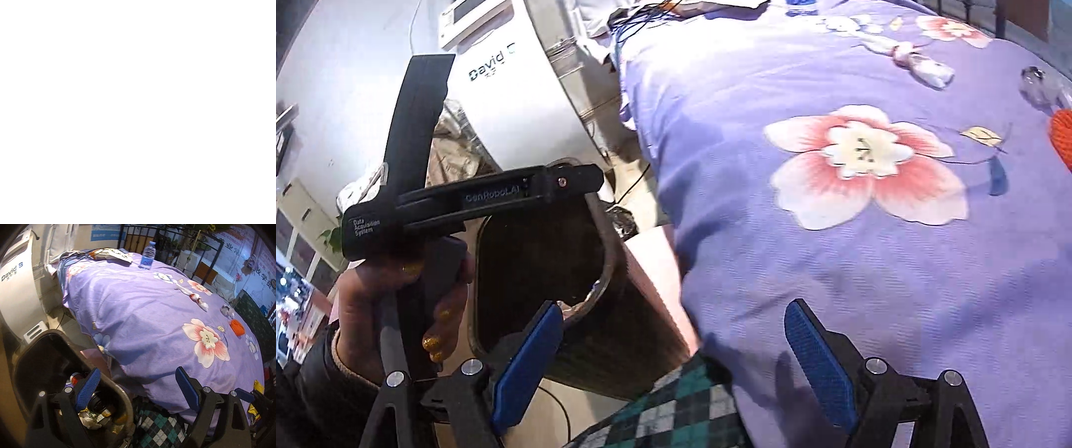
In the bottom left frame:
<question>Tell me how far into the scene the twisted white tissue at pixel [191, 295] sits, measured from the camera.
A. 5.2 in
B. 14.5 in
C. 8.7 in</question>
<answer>B</answer>
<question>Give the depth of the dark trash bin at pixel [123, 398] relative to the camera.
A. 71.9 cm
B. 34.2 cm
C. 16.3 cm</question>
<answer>C</answer>
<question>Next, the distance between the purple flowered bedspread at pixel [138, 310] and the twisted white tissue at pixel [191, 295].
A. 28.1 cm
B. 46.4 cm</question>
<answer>A</answer>
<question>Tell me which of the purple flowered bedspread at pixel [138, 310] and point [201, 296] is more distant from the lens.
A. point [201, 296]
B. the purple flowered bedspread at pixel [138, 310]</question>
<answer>A</answer>
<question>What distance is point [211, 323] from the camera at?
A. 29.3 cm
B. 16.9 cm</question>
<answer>A</answer>
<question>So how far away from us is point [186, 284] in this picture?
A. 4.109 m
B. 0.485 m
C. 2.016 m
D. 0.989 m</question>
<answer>B</answer>
